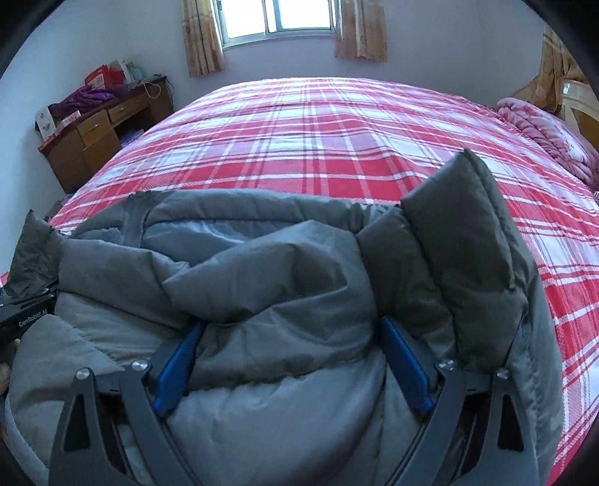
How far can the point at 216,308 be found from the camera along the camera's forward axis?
0.094m

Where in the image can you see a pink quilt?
(542, 131)

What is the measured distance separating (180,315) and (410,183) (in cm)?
22.1

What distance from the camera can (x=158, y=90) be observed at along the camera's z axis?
1.353 m

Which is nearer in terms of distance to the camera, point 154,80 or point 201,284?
point 201,284

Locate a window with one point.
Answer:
[281,18]

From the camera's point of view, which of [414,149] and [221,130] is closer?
[414,149]

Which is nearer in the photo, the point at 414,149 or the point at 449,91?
the point at 414,149

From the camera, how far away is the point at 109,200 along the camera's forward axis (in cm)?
24.1

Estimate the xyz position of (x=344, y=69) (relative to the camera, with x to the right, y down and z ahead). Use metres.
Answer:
(0.414, -1.470, 1.333)

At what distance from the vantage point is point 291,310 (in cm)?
9.1

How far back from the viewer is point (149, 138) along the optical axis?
41.5 cm

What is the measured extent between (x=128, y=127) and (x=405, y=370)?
7.137 feet

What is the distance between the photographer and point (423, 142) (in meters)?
0.273

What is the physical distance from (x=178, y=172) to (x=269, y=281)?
241mm

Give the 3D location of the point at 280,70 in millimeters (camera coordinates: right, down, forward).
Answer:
(-93, -1494, 1411)

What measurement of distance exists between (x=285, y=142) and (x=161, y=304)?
0.250 meters

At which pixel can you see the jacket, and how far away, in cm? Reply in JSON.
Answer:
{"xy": [261, 283], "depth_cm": 9.5}

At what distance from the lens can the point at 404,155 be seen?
24.0cm

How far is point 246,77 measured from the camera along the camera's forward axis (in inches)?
57.60
